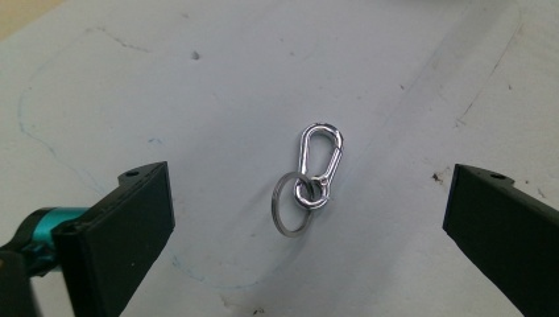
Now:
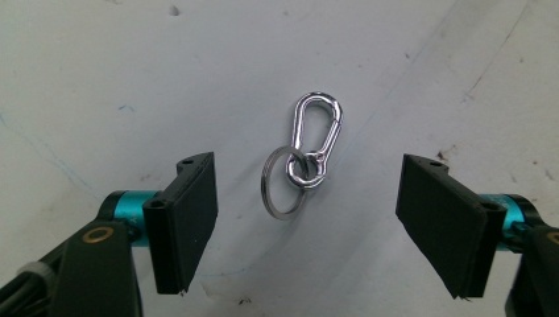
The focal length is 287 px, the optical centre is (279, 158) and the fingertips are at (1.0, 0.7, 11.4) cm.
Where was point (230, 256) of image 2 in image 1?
[245, 271]
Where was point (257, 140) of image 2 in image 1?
[268, 167]
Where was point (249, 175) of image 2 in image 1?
[261, 197]
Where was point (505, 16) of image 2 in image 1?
[492, 48]
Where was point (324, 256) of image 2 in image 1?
[330, 271]
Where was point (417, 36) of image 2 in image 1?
[410, 69]
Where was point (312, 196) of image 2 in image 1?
[317, 216]
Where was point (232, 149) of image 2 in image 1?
[245, 175]
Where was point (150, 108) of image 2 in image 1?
[175, 140]
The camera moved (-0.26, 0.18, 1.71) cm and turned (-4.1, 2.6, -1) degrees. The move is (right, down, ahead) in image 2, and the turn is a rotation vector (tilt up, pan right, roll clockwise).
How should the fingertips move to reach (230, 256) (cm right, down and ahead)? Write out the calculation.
In image 1: (245, 271)
Lens distortion: small
Corrected for the turn = (245, 271) rotated by (4.1, -2.6, 1) degrees = (231, 248)
Disparity in y = 248 - 256 = -8 px, too small to triangulate
Depth ~ 11.9 cm
Right of the camera = (x - centre x) * depth / focal length = (230 - 279) * 11.9 / 287 = -2.0 cm
Down from the camera = (y - centre y) * depth / focal length = (256 - 158) * 11.9 / 287 = 4.1 cm
From the fingertips = (right, down, depth) - fingertips = (-2.0, 4.1, 11.9) - (1.0, 0.7, 11.4) = (-3.0, 3.4, 0.5) cm
Between the fingers? no
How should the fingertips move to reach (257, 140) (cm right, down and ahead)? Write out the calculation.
In image 1: (268, 167)
Lens distortion: small
Corrected for the turn = (268, 167) rotated by (4.1, -2.6, 1) degrees = (255, 146)
Disparity in y = 146 - 140 = 6 px, too small to triangulate
Depth ~ 13.5 cm
Right of the camera = (x - centre x) * depth / focal length = (257 - 279) * 13.5 / 287 = -1.0 cm
Down from the camera = (y - centre y) * depth / focal length = (140 - 158) * 13.5 / 287 = -0.8 cm
From the fingertips = (right, down, depth) - fingertips = (-1.0, -0.8, 13.5) - (1.0, 0.7, 11.4) = (-2.0, -1.5, 2.1) cm
Between the fingers? no
